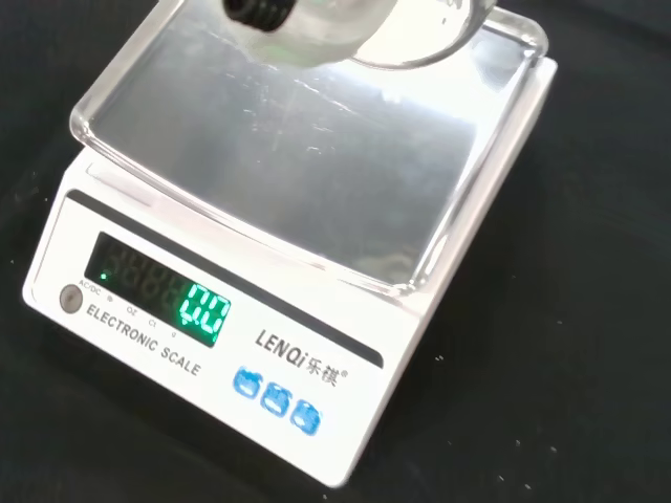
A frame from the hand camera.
Which is closer to the camera if you compare the surface at (239, 402) and the surface at (135, 18)? Answer in a sentence. -> Pretty sure it's the surface at (239, 402).
Which is closer to the camera if you compare the surface at (574, 331) and the surface at (353, 383)? Answer in a sentence. -> Pretty sure it's the surface at (353, 383).
From this vantage point, how far off is the pan at pixel (305, 141), in cm? Tell me briefly. -> Maybe 30.1 cm.
Report the depth value at the surface at (396, 94). Report lengths in cm. Answer in a sentence. -> Its depth is about 30.6 cm.
quick q: the surface at (305, 187) under 13 cm from the cam? True or false? -> false
Judge whether the surface at (554, 366) lies more than 70 cm away from the camera. True or false? -> false
